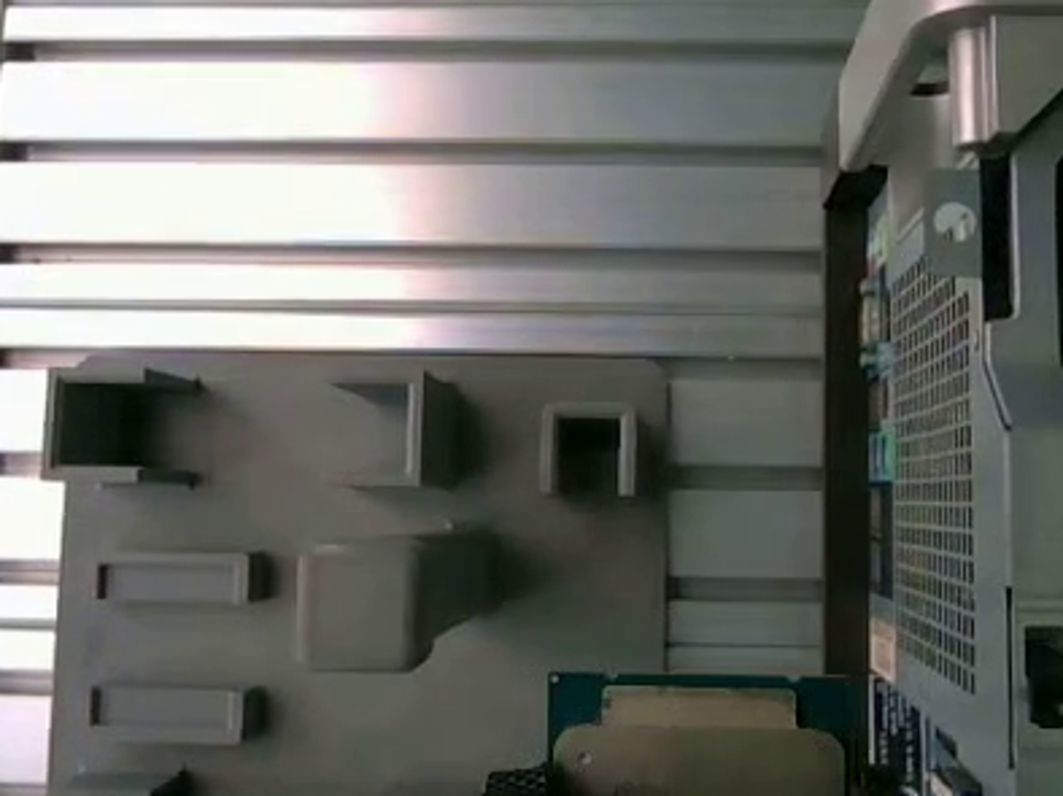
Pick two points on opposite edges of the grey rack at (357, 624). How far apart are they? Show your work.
Real span: about 21.8 cm
Opposite edges: (56, 648), (663, 651)
Apparent span = sqrt((663 - 56)^2 + (651 - 648)^2) = 607 px
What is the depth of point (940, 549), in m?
0.272
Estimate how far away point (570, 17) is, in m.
0.406
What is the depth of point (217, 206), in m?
0.403
